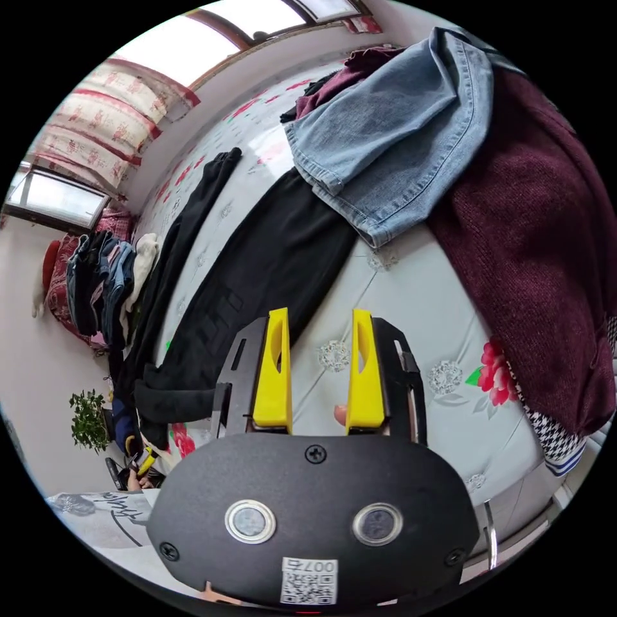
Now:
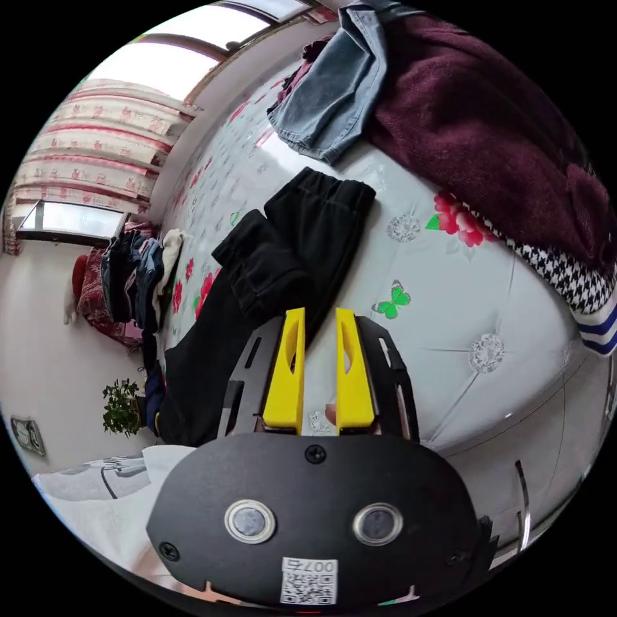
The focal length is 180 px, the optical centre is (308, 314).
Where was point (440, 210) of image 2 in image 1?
[485, 362]
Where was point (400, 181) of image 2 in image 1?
[456, 310]
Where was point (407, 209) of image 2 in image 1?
[454, 354]
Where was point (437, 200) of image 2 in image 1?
[486, 349]
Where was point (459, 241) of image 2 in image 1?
[487, 400]
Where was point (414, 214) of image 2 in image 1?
[459, 363]
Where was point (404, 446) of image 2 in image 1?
on the gripper
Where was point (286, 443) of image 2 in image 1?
on the gripper
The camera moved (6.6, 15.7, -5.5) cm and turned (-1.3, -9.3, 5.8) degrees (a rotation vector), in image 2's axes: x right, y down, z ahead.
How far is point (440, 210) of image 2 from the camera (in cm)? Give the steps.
Match in image 1: (485, 362)
Lens distortion: too large to triangulate
Depth by eye ≈ 16.4 cm
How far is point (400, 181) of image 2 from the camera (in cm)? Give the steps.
Match in image 1: (456, 310)
Lens distortion: too large to triangulate
Depth by eye ≈ 19.1 cm
